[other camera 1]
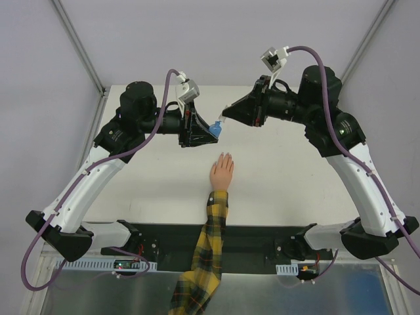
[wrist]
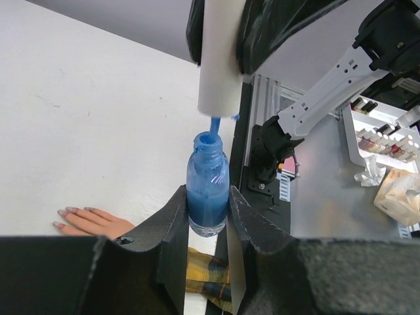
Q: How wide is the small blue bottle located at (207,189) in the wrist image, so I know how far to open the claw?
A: 0.020 m
